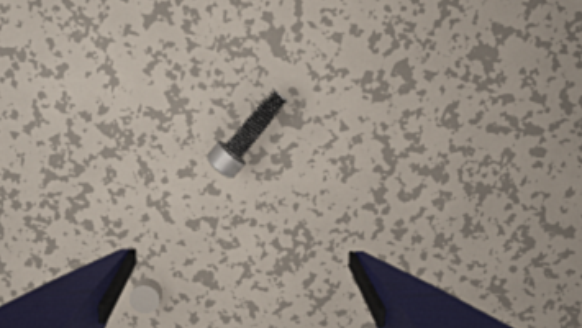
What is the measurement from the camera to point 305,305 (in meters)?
0.406

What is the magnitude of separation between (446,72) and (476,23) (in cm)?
4.7

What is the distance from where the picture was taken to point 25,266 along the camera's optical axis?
0.365 meters

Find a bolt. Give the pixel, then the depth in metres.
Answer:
(245, 136), 0.334 metres

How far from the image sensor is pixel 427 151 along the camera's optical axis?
1.243 ft

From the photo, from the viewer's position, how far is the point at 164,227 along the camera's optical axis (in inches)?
14.57

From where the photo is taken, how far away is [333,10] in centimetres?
33.8

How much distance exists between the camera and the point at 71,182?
34.9cm

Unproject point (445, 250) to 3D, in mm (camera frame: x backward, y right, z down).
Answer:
(-406, 142, 80)

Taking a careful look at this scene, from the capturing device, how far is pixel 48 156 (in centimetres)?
34.1

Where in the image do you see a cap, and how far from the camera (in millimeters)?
(146, 296), 371 millimeters

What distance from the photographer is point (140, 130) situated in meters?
0.345

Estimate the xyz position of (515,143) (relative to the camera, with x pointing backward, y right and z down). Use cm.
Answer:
(-38.6, 19.8, -2.0)
